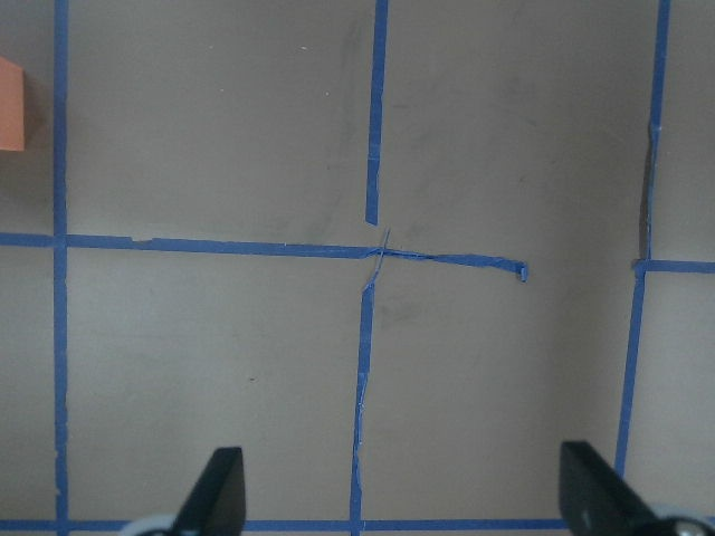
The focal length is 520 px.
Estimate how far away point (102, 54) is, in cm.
39.5
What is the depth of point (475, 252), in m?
0.44
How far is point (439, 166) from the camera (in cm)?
42.7
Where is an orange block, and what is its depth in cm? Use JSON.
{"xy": [11, 73], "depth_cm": 37.9}
